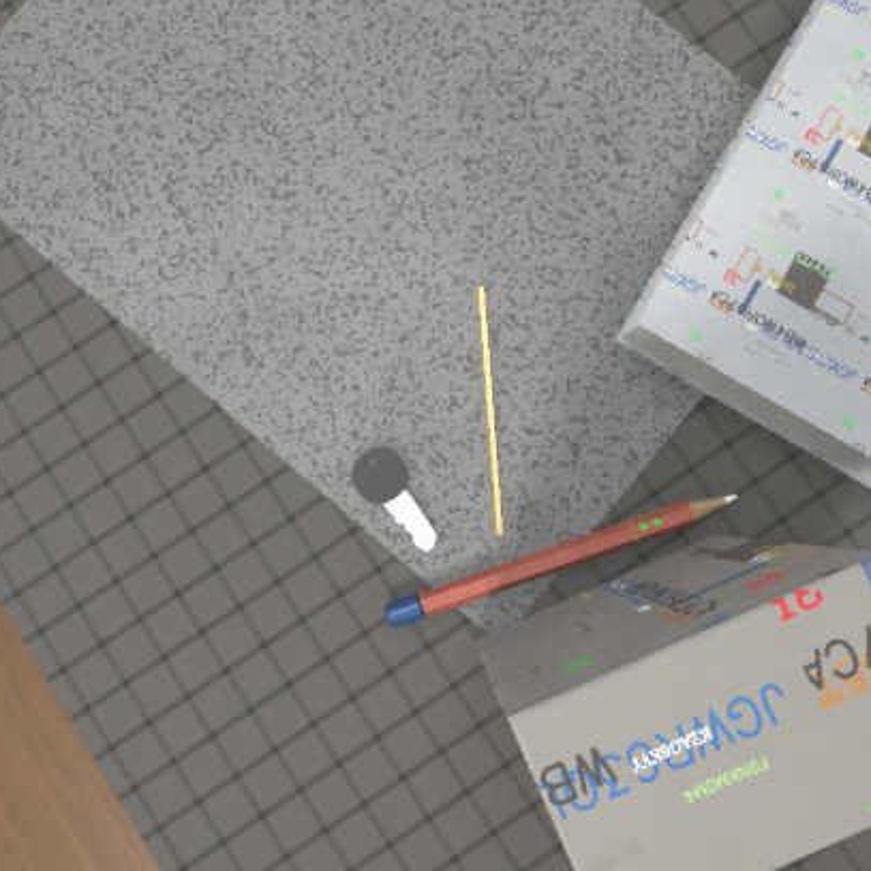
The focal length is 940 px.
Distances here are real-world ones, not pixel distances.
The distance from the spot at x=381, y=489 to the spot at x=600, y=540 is 73 millimeters.
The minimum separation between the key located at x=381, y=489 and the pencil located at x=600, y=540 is 12 millimeters.
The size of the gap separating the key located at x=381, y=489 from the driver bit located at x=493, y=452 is 19 millimeters.
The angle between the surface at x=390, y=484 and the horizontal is 1°.
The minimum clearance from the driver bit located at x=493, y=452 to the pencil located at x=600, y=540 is 9 millimeters.
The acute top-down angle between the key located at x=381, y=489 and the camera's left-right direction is 55°.
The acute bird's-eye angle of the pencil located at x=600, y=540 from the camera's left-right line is 19°.
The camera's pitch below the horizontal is 85°.
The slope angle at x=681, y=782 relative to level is 0°.
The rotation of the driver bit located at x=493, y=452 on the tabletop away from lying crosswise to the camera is 86°.
